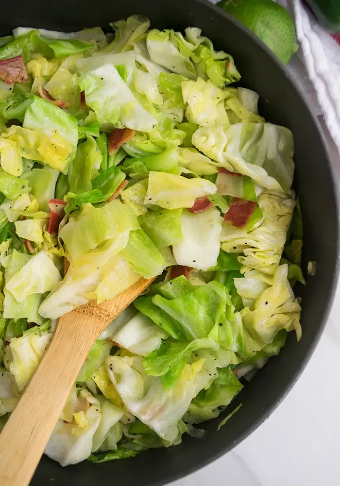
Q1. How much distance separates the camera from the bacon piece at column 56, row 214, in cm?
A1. 47.4 cm.

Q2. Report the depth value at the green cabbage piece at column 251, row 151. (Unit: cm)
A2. 49.0 cm.

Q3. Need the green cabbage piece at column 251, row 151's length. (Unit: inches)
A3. 2.6 in.

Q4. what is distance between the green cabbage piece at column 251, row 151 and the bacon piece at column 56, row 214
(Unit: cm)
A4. 13.3 cm.

